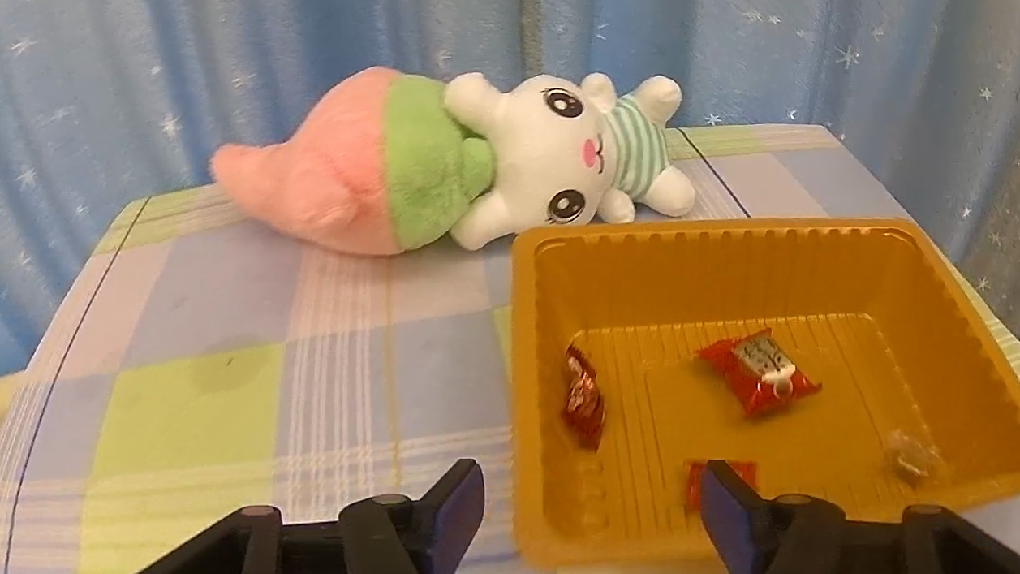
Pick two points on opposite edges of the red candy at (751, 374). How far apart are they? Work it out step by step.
Real size: about 3.7 cm
Edge pixels: (733, 390), (782, 350)
Size in pixels = sqrt((782 - 733)^2 + (390 - 350)^2) = 63 px
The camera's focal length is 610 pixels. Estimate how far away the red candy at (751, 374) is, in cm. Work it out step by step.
Distance from the camera = focal length * real size / size in pixels = 610 * 3.7 / 63 = 35.8 cm
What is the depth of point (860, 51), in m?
0.699
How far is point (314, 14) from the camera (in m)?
0.538
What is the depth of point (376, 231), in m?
0.391
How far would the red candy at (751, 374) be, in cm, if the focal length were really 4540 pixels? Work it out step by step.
Distance from the camera = focal length * real size / size in pixels = 4540 * 3.7 / 63 = 266.6 cm
